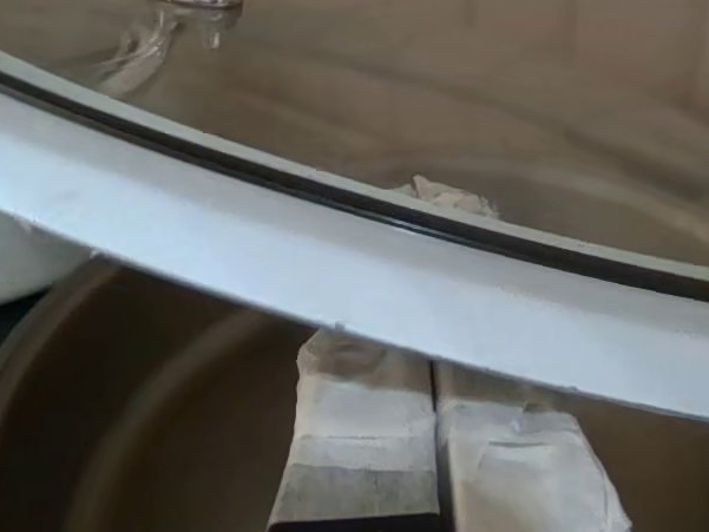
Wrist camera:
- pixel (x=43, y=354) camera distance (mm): 299
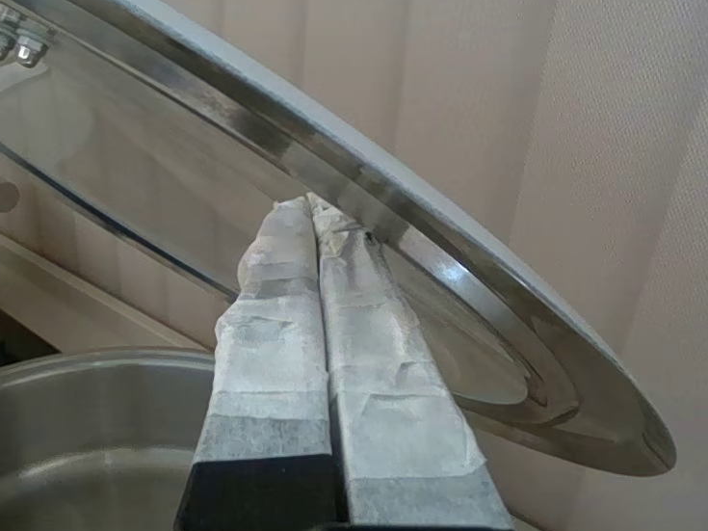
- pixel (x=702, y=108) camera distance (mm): 282
